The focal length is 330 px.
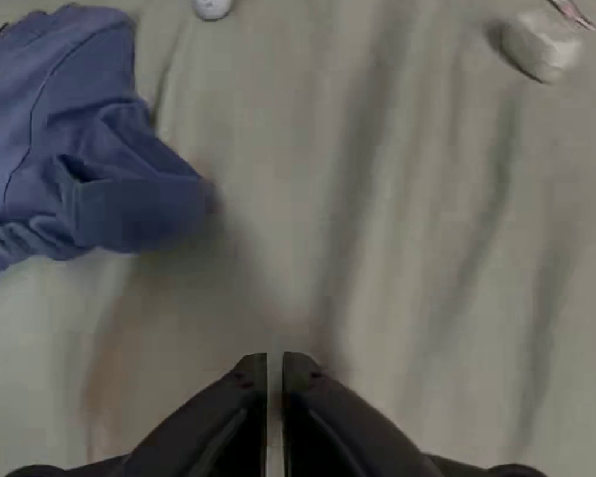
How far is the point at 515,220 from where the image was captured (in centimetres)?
13.8

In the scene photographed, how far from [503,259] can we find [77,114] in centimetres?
24.9

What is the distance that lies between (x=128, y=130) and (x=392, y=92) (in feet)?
0.480

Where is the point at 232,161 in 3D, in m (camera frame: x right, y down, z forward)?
(-0.032, -0.038, 0.158)

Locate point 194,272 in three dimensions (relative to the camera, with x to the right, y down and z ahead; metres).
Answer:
(-0.047, 0.016, 0.145)

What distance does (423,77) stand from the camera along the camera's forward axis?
0.538ft

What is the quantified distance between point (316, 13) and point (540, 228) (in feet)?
0.604

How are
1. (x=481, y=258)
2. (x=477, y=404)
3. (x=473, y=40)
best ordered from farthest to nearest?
(x=473, y=40) > (x=481, y=258) > (x=477, y=404)

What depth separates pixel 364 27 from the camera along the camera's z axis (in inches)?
6.99

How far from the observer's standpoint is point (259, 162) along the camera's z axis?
0.156 meters

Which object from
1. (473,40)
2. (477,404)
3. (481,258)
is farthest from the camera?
(473,40)

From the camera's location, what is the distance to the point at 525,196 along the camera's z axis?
14.1 centimetres

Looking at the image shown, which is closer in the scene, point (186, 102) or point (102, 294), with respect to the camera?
point (102, 294)

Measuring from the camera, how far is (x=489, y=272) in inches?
5.21

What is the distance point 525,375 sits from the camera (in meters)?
0.113

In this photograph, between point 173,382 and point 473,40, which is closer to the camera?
point 173,382

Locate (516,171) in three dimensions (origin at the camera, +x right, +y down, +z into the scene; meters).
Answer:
(0.112, -0.033, 0.146)

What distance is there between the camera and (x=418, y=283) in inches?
5.33

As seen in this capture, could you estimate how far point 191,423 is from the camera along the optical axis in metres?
0.070

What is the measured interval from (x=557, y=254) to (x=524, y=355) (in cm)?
5.2

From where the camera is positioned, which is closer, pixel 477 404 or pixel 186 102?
pixel 477 404

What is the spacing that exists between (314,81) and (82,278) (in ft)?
0.530

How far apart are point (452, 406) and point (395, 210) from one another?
87mm
